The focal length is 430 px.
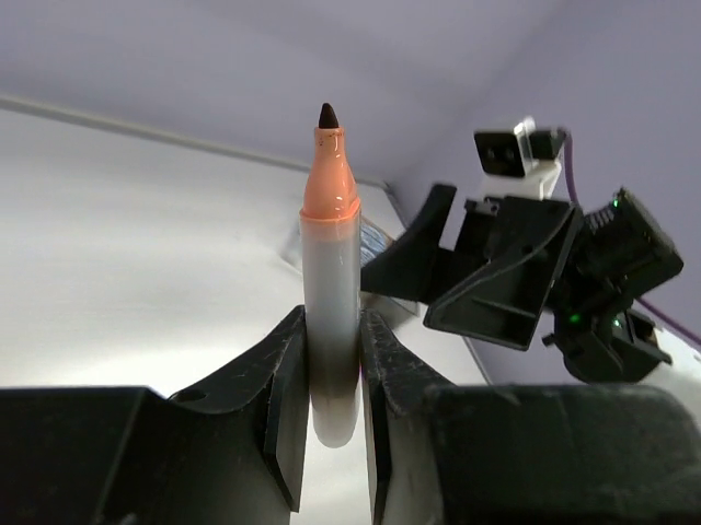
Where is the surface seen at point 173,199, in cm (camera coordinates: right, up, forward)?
(-27.1, 10.4, 64.3)

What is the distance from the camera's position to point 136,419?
0.111ft

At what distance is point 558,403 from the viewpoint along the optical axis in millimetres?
34

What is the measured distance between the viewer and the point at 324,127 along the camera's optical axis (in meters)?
0.101

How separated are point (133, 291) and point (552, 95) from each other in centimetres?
80.9

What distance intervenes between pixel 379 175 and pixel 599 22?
530mm

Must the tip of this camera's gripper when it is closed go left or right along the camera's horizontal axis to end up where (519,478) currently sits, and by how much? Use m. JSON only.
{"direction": "right", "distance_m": 0.018}

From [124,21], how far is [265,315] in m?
0.435

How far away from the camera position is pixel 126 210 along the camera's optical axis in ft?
1.906

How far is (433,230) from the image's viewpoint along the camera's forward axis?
13.61 inches

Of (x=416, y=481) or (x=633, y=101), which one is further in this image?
(x=633, y=101)

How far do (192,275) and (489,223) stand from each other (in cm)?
41.5

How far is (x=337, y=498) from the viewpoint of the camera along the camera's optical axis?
51.8cm

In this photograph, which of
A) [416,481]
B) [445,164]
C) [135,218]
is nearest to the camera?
[416,481]

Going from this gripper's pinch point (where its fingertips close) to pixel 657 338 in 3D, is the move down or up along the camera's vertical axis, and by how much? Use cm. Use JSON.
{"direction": "down", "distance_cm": 4.5}

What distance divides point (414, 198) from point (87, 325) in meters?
0.792

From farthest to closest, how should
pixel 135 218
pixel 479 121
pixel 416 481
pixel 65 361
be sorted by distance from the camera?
1. pixel 479 121
2. pixel 135 218
3. pixel 65 361
4. pixel 416 481

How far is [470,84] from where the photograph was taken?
0.913 m

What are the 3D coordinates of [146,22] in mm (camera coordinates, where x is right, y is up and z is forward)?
(-278, 330, 567)

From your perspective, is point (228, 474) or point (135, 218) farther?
point (135, 218)

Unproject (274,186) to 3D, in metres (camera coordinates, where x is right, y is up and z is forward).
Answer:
(-0.149, 0.155, 0.806)

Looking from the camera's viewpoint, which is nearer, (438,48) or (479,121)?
(438,48)

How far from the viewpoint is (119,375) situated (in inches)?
18.08

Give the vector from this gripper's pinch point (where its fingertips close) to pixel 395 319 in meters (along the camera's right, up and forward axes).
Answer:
(0.080, -0.074, 0.605)

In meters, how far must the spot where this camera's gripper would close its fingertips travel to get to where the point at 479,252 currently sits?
0.213

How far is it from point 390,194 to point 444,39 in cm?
40.0

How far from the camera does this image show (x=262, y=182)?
792 millimetres
